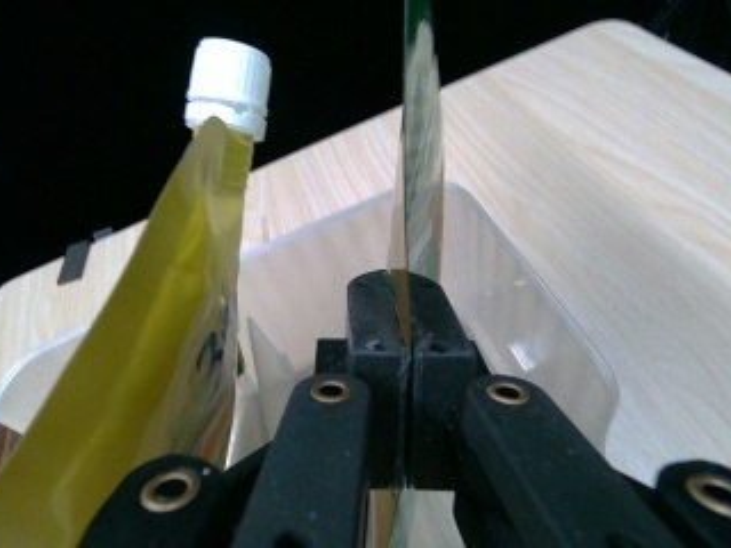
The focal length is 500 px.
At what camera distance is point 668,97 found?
36.4 cm

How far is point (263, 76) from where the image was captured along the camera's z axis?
130 mm

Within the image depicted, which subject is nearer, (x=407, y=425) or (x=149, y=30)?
(x=407, y=425)

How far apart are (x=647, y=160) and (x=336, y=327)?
0.231 metres

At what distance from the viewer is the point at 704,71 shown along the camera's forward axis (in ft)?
1.218

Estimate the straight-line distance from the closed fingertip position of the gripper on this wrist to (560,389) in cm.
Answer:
12.6

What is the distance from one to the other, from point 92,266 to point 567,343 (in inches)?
14.81

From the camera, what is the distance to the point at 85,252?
0.419 m

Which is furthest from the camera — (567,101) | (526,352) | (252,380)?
(567,101)

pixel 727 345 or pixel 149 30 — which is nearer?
pixel 727 345

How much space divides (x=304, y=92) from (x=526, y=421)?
2.851 feet

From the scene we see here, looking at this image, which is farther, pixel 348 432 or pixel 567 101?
pixel 567 101

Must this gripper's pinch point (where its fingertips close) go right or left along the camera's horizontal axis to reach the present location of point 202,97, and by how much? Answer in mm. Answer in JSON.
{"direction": "left", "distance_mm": 43}

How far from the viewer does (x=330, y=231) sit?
23.6 centimetres

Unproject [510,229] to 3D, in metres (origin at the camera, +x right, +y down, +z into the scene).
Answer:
(0.093, -0.029, 0.324)

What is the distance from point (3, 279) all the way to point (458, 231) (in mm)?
1061

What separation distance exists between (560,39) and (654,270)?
0.260 metres

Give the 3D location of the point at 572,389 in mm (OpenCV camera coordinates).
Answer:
(79, 44, 193)

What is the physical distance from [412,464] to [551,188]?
29.6 centimetres

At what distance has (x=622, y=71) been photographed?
39.4cm

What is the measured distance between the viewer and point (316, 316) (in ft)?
0.889

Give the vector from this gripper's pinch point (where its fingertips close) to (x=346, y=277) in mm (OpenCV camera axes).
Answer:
(-13, -5, 147)

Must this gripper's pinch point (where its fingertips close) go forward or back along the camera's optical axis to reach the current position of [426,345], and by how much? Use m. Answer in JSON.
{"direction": "back", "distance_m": 0.033}

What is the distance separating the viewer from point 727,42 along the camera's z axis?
3.685 ft

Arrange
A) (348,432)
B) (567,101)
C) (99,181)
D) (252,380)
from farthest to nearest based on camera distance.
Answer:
1. (99,181)
2. (567,101)
3. (252,380)
4. (348,432)

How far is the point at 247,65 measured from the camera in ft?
0.411

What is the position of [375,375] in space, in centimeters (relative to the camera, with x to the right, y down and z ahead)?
(0.2, 1.6, 7.7)
